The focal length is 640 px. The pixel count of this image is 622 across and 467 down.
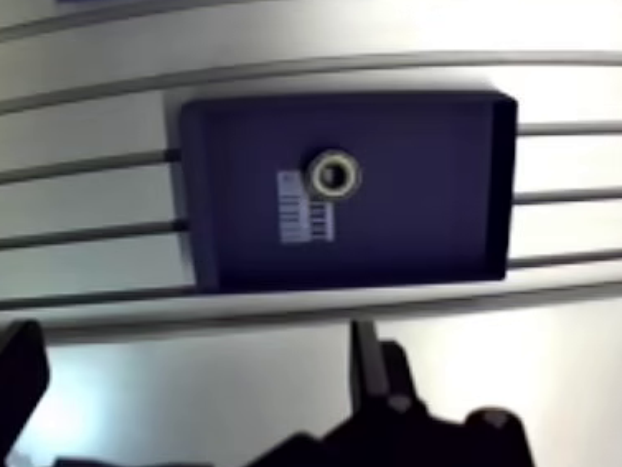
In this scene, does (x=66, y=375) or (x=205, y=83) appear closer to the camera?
(x=205, y=83)

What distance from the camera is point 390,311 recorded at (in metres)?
0.451

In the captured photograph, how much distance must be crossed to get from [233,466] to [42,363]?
37.0cm

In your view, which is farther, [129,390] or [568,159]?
[129,390]

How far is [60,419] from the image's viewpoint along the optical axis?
47.5cm

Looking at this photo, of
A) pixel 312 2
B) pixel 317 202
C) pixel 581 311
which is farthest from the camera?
pixel 581 311

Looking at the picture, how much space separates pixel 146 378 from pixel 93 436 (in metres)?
0.081

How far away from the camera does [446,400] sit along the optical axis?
48.0 cm

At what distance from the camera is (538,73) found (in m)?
0.398

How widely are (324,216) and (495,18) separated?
0.175m

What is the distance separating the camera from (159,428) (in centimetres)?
47.9

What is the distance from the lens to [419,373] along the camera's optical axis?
47.4 centimetres

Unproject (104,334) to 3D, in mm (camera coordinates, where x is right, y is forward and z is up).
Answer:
(-154, 452, -74)

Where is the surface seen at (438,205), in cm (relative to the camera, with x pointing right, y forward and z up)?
(8.6, 42.4, 1.9)

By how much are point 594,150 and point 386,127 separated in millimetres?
154

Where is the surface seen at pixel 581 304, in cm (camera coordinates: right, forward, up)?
(20.7, 45.1, -5.3)

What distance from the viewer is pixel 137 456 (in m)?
0.489

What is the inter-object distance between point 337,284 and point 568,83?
0.212 m

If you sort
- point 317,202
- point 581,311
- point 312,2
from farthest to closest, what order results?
point 581,311 > point 317,202 > point 312,2

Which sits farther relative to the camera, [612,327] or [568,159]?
[612,327]

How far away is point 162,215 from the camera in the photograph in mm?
427

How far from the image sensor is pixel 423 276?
434mm

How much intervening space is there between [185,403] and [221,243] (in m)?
0.137
